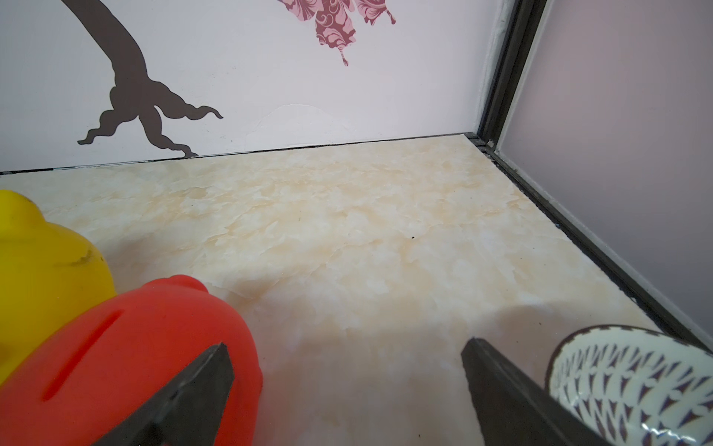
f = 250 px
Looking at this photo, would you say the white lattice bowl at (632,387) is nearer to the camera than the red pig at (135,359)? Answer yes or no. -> No.
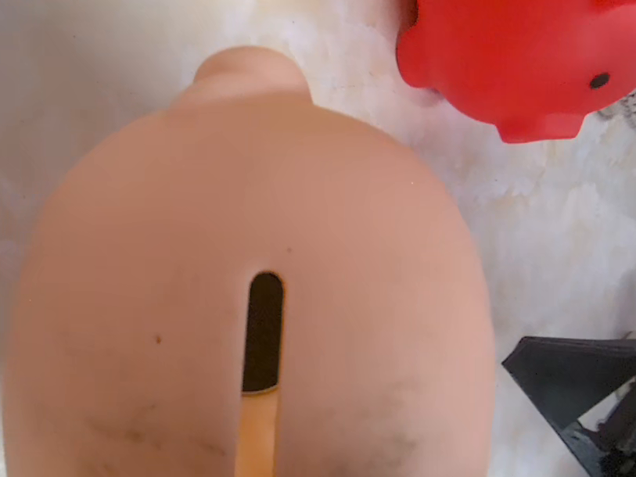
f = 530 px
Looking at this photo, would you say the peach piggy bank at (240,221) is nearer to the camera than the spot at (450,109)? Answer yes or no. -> Yes.
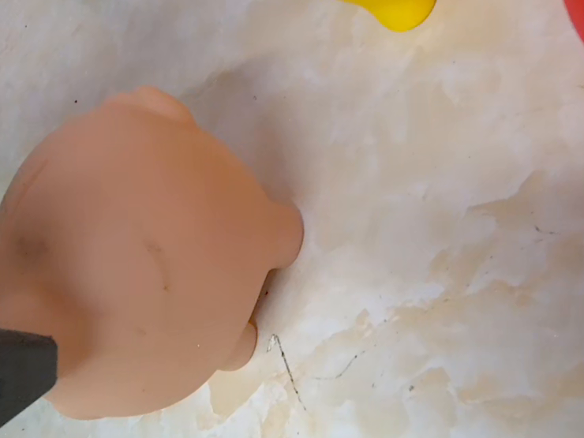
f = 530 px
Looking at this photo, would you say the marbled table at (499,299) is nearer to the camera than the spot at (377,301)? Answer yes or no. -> Yes.
